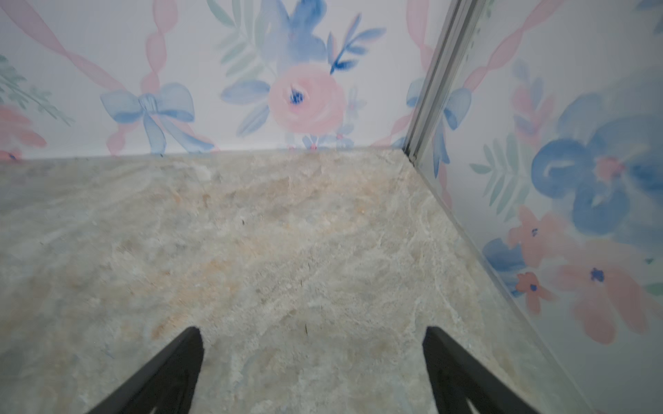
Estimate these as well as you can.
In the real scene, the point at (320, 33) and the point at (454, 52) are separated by 21.8 cm, point to point.
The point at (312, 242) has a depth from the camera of 32.0 cm.
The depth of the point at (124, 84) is 37.5 cm.
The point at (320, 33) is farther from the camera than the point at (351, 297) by 9.7 cm.
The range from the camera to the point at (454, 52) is 37.6 cm.
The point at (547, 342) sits 26.2 cm from the camera.
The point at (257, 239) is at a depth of 31.7 cm.
